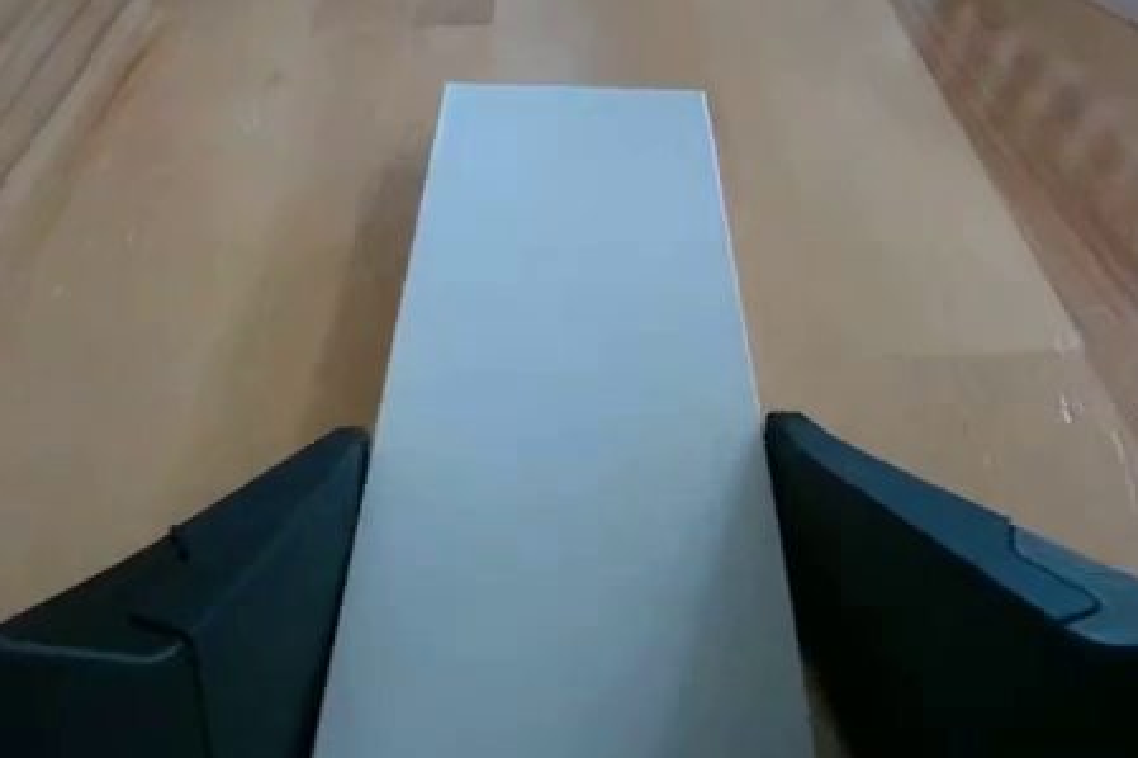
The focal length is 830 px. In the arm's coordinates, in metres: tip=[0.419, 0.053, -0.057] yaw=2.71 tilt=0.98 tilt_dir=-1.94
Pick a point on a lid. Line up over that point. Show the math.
Lid: pixel (569, 358)
Going straight down, the gripper lands at: (595, 470)
Gap right in the image: about -0.003 m
Gap up in the image: about 0.014 m
Image right, in the arm's axes = (cos(yaw), sin(yaw)) = (cos(2.71), sin(2.71)) = (-0.908, 0.418)
Image up, in the arm's axes = (-sin(yaw), cos(yaw)) = (-0.418, -0.908)
Move = gap right * image right + gap up * image up = -0.003 * (-0.908, 0.418) + 0.014 * (-0.418, -0.908) = (-0.003, -0.014) m
Goal = tip + move = (0.419, 0.053) + (-0.003, -0.014) = (0.416, 0.039) m
Distance to move = sqrt((-0.003)^2 + (-0.014)^2) = 0.014 m
Lined up before moving (within 0.02 m)? 0.014 < 0.02, so yes
